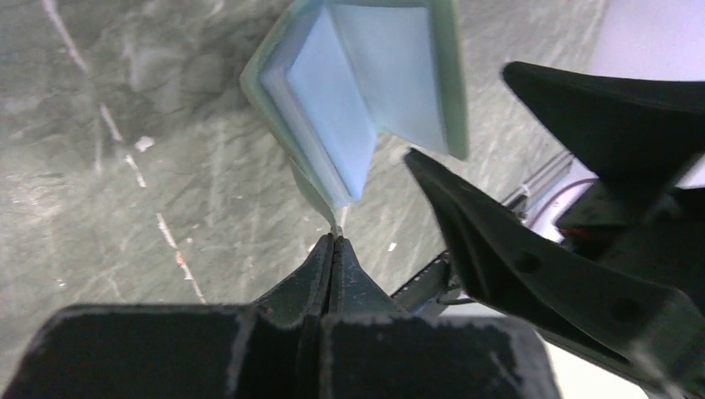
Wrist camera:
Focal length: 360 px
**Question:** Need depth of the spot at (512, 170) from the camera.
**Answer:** roughly 48.9 cm

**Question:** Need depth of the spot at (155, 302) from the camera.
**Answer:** roughly 20.2 cm

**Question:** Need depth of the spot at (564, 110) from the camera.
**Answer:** roughly 17.7 cm

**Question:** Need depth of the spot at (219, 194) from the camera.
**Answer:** roughly 20.1 cm

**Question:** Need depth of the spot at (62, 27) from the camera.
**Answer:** roughly 12.8 cm

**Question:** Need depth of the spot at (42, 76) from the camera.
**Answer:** roughly 13.0 cm

